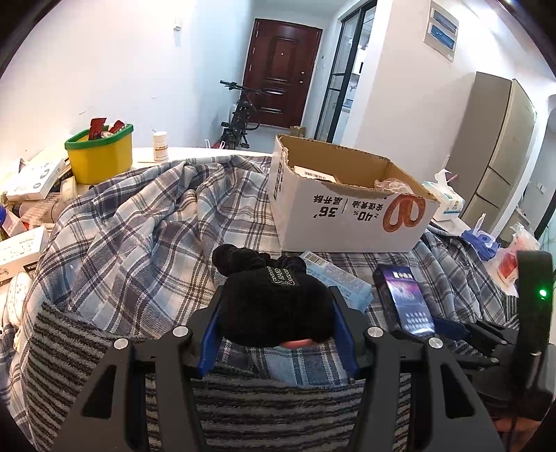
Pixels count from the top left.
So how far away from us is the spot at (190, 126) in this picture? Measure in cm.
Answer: Its depth is about 142.4 cm.
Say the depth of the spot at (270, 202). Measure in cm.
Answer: Approximately 29.9 cm.
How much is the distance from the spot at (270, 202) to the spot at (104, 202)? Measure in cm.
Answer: 22.9 cm or so.
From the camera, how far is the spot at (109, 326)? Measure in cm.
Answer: Around 12.7 cm.
